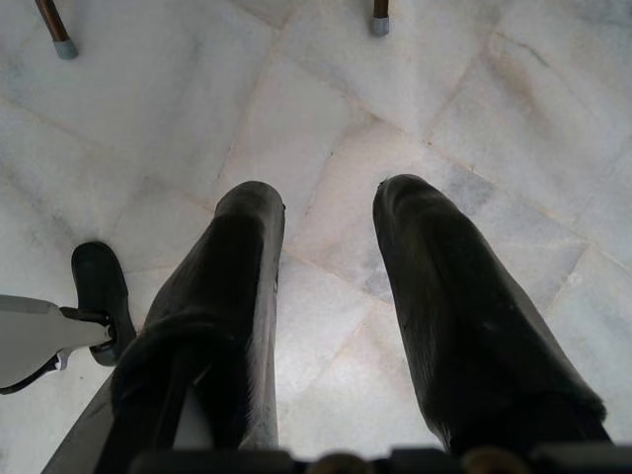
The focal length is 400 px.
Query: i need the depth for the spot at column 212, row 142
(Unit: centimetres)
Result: The camera is 63.6 centimetres from the spot at column 212, row 142.
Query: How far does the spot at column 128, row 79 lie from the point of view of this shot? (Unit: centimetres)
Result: The spot at column 128, row 79 sits about 62.8 centimetres away.
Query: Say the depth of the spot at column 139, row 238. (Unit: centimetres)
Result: 64.1 centimetres, roughly.
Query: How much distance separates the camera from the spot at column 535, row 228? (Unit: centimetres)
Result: The depth is 67.3 centimetres.
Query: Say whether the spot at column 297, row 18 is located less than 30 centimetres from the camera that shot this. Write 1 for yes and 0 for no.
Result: 0
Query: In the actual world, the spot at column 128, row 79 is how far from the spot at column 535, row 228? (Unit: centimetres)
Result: Straight line: 71.1 centimetres.
